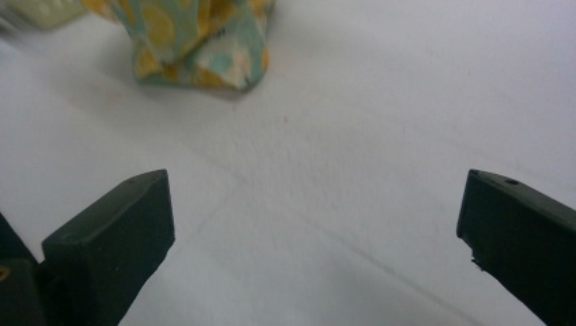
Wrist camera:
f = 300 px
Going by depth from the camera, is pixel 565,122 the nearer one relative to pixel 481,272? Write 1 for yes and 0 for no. 0
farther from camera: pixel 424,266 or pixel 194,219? pixel 194,219
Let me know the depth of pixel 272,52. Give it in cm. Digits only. 26.2
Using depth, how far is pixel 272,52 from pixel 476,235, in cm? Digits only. 22.4
